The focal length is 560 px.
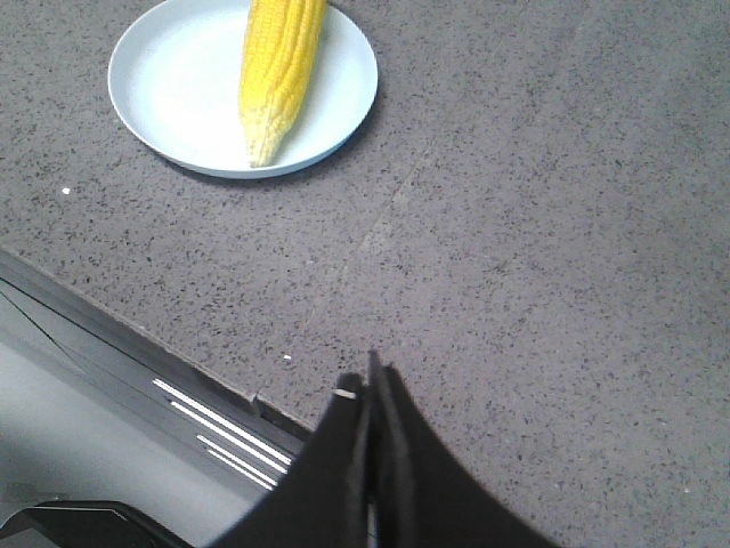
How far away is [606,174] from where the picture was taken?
40.1cm

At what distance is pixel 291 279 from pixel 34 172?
18.0 centimetres

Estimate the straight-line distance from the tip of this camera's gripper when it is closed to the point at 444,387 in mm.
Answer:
205

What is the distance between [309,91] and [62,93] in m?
0.173

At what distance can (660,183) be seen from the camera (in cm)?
40.1

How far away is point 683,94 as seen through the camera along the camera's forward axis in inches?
17.75

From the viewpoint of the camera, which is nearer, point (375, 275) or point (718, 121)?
point (375, 275)

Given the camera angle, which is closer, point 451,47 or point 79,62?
point 79,62

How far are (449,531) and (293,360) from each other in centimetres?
25.6

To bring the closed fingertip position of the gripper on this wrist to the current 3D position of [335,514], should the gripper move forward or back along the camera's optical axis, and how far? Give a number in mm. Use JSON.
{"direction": "back", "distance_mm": 49}

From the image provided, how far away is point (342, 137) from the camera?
0.374m

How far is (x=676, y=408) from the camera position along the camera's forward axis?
1.046 feet

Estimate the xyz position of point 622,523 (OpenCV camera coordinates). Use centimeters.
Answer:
(13.1, 13.2, 28.6)

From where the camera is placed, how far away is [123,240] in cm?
34.2

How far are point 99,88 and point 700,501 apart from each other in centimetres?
45.2

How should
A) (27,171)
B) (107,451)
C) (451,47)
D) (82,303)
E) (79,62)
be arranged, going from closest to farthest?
(82,303)
(27,171)
(79,62)
(451,47)
(107,451)

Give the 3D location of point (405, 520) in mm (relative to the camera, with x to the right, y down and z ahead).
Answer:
(5, 30, 66)

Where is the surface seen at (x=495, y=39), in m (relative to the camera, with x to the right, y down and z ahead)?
(0.110, -0.182, 0.466)

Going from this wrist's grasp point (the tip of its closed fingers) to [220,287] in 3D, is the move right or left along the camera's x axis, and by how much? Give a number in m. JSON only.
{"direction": "left", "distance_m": 0.086}

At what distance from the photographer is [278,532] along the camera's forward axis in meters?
0.064

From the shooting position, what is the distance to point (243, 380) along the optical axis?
30.6cm

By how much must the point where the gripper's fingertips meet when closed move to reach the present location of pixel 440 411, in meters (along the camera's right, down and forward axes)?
(0.040, 0.050, 0.190)

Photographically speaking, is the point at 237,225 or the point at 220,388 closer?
the point at 220,388

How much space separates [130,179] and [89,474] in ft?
2.747

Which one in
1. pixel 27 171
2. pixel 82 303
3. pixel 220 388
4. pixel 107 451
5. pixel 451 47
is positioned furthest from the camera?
pixel 107 451

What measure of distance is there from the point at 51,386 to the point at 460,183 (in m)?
0.983

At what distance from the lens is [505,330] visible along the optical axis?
33.4cm
